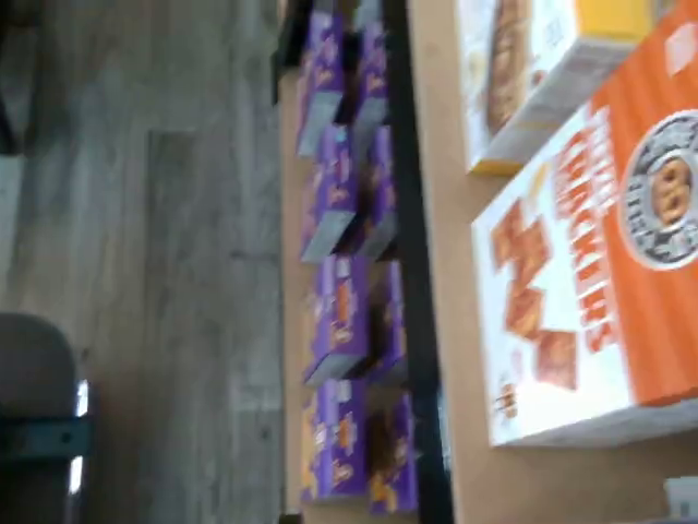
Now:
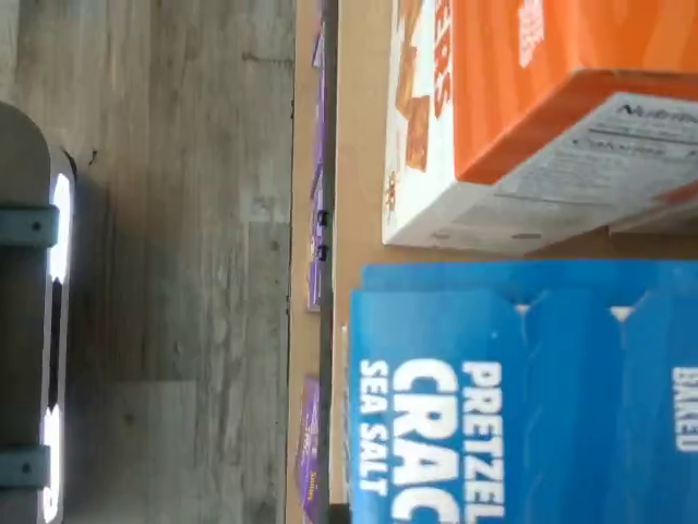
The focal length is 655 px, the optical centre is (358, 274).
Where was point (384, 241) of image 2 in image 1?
[494, 443]
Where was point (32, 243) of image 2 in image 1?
[61, 456]
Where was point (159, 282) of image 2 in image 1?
[147, 481]
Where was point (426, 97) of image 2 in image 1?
[569, 333]
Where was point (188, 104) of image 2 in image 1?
[178, 300]
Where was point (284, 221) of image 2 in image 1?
[273, 407]
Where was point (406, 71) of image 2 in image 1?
[523, 305]
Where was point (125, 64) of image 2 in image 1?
[119, 266]
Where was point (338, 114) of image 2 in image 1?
[441, 333]
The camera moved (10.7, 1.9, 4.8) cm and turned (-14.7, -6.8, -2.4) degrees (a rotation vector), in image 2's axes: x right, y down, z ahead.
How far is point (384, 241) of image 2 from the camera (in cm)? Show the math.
Same point in image 1: (494, 443)
Lens distortion: small
With the camera's turn undone = (494, 443) rotated by (14.7, 6.8, 2.4) degrees = (568, 281)
Shift in x = 568 - 384 = 184 px
Pixels from centre = 568 - 358 = 210 px
Depth = (focal length * move right - pixels from centre * move ahead) / shift = (655 * 10.7 - 210 * 4.8) / 184 = (7008.5 - 1008) / 184 = 6000.5 / 184 = 32.6 cm
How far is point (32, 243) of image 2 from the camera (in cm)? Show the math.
Same point in image 1: (61, 456)
Lens distortion: small
With the camera's turn undone = (61, 456) rotated by (14.7, 6.8, 2.4) degrees = (155, 269)
Shift in x = 155 - 32 = 123 px
Pixels from centre = 155 - 358 = -203 px
Depth = (focal length * move right - pixels from centre * move ahead) / shift = (655 * 10.7 - (-203) * 4.8) / 123 = (7008.5 - (-974.4)) / 123 = 7982.9 / 123 = 64.9 cm
